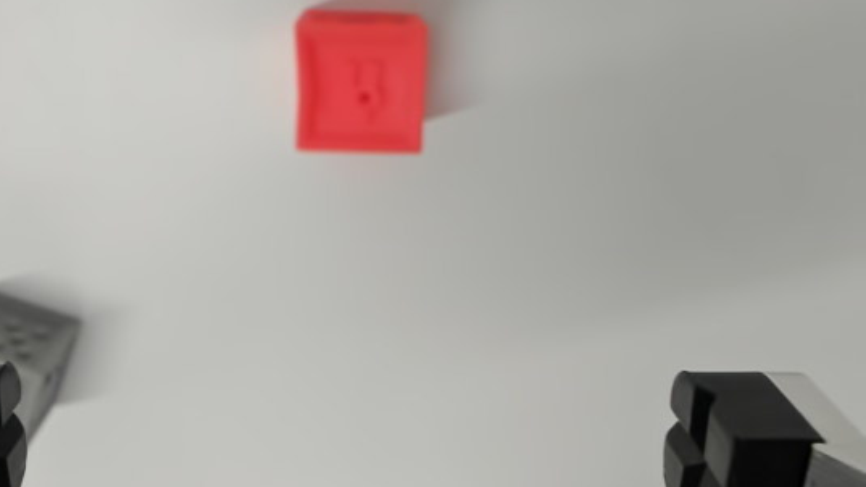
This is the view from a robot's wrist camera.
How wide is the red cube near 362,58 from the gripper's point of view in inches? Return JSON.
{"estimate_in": 2.0}
